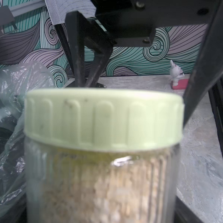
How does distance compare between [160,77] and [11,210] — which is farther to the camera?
[160,77]

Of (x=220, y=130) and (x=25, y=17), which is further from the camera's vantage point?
(x=25, y=17)

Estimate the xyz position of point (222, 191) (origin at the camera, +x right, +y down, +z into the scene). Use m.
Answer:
(0.232, 0.158, 0.292)

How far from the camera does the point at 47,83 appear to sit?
24.0cm

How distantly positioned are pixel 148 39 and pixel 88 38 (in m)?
0.07

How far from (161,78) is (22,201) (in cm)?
63.8

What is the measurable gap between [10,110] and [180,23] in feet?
1.04

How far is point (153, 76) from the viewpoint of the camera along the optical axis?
24.77 inches

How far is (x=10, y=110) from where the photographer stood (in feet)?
0.82

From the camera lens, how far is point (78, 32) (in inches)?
4.38

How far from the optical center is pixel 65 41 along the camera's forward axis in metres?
0.72

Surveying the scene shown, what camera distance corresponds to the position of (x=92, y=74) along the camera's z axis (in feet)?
0.47

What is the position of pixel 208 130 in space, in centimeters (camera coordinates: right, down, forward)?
(27.2, 5.2, 39.3)

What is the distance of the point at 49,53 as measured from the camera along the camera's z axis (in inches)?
25.73

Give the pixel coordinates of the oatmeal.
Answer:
[103,192]

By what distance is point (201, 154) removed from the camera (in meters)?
0.35

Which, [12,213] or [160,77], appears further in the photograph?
[160,77]

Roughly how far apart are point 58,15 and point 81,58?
616 millimetres
